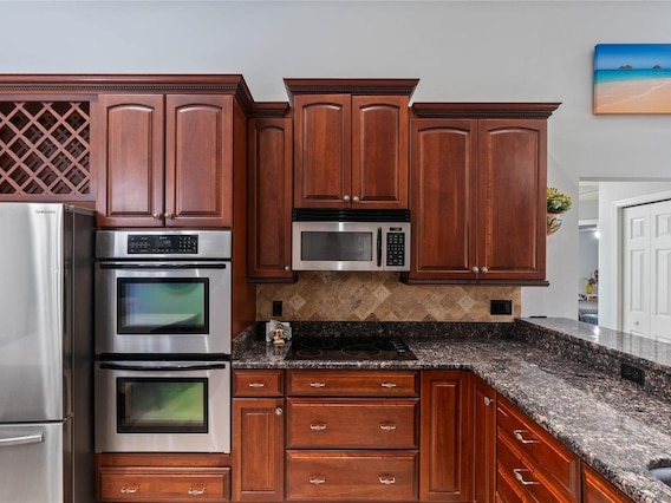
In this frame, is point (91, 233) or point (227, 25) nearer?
point (91, 233)

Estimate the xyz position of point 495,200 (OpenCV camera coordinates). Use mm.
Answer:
(1015, -326, 2491)

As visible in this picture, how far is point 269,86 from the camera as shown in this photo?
2.89 meters

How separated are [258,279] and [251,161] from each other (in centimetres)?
75

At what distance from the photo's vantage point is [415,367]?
2.14 meters

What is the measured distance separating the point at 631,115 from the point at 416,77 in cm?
158

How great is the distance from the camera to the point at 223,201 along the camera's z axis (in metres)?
2.18

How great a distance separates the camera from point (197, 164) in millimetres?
2181

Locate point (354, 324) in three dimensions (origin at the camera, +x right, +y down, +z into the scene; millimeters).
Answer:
(139, 521, 2823)

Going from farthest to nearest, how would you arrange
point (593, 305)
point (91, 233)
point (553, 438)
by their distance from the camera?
1. point (593, 305)
2. point (91, 233)
3. point (553, 438)

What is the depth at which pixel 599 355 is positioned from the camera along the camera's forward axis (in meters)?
1.94

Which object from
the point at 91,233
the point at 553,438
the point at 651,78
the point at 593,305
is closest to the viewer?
the point at 553,438

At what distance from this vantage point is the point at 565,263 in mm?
2919

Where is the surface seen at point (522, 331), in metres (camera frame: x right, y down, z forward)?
(1.30, 0.55, 2.72)

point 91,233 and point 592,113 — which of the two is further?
point 592,113

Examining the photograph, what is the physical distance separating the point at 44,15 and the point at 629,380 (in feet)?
14.2

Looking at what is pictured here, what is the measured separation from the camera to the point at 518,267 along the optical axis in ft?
8.18

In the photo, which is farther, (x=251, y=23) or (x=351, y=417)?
(x=251, y=23)

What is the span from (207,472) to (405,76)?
9.40 feet

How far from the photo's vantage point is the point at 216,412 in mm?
2135

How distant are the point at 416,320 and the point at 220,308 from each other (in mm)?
1405

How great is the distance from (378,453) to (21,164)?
2.56 m

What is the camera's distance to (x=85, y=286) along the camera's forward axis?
207 centimetres
